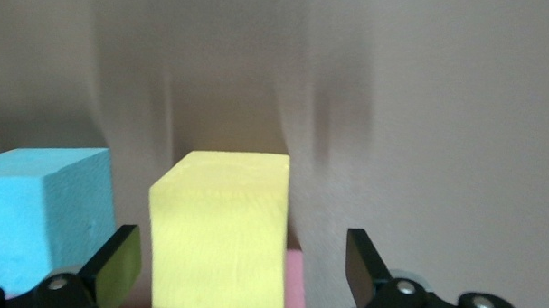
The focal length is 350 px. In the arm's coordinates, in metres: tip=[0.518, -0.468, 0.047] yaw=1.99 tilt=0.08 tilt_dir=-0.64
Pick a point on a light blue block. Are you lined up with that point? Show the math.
Light blue block: at (44, 210)
Spot straight below the gripper: (244, 246)
Offset right in the picture ≈ -0.091 m
Offset up in the picture ≈ 0.021 m
Picture right, in the arm's axes = (cos(yaw), sin(yaw)) = (cos(1.99), sin(1.99)) = (-0.407, 0.913)
Picture up, in the arm's axes = (-sin(yaw), cos(yaw)) = (-0.913, -0.407)
Move = offset right * picture right + offset up * picture up = -0.091 * (-0.407, 0.913) + 0.021 * (-0.913, -0.407) = (0.018, -0.092) m
Goal = tip + move = (0.518, -0.468) + (0.018, -0.092) = (0.536, -0.560) m
Length of the move = sqrt(0.018^2 + (-0.092)^2) = 0.094 m
Lined up (within 0.02 m)? 0.094 >= 0.02, so no
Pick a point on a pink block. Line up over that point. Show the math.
Pink block: at (296, 299)
Spot straight below the gripper: (244, 246)
Offset right in the picture ≈ 0.024 m
Offset up in the picture ≈ -0.030 m
Picture right, in the arm's axes = (cos(yaw), sin(yaw)) = (cos(1.99), sin(1.99)) = (-0.407, 0.913)
Picture up, in the arm's axes = (-sin(yaw), cos(yaw)) = (-0.913, -0.407)
Move = offset right * picture right + offset up * picture up = 0.024 * (-0.407, 0.913) + (-0.030) * (-0.913, -0.407) = (0.018, 0.034) m
Goal = tip + move = (0.518, -0.468) + (0.018, 0.034) = (0.536, -0.434) m
Length of the move = sqrt(0.018^2 + 0.034^2) = 0.038 m
Lined up before moving (within 0.02 m)? 0.038 >= 0.02, so no
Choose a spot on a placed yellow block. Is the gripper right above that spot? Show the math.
Placed yellow block: at (220, 204)
Spot straight below the gripper: (244, 246)
Offset right in the picture ≈ -0.005 m
Offset up in the picture ≈ 0.031 m
Picture right, in the arm's axes = (cos(yaw), sin(yaw)) = (cos(1.99), sin(1.99)) = (-0.407, 0.913)
Picture up, in the arm's axes = (-sin(yaw), cos(yaw)) = (-0.913, -0.407)
Move = offset right * picture right + offset up * picture up = -0.005 * (-0.407, 0.913) + 0.031 * (-0.913, -0.407) = (-0.026, -0.017) m
Goal = tip + move = (0.518, -0.468) + (-0.026, -0.017) = (0.492, -0.485) m
Length of the move = sqrt((-0.026)^2 + (-0.017)^2) = 0.031 m
Lined up (within 0.02 m)? 0.031 >= 0.02, so no
